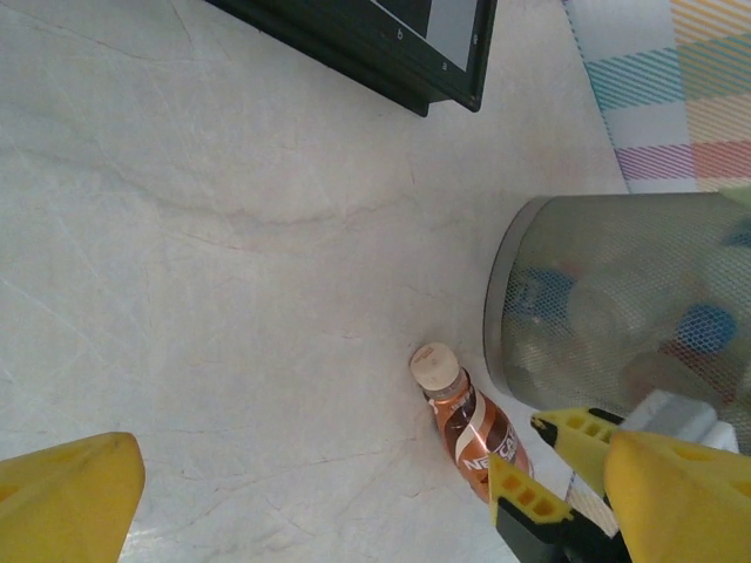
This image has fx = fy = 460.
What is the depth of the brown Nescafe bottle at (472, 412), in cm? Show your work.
Physical size ~ 4.5 cm
Edges: (441, 432), (491, 401)
Size in pixels = sqrt((491 - 441)**2 + (432 - 401)**2) = 59 px
Distance from the camera = focal length * physical size / size in pixels = 460 * 4.5 / 59 = 35.1 cm
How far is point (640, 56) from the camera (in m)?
0.491
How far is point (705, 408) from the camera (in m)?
0.189
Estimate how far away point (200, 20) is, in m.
0.191
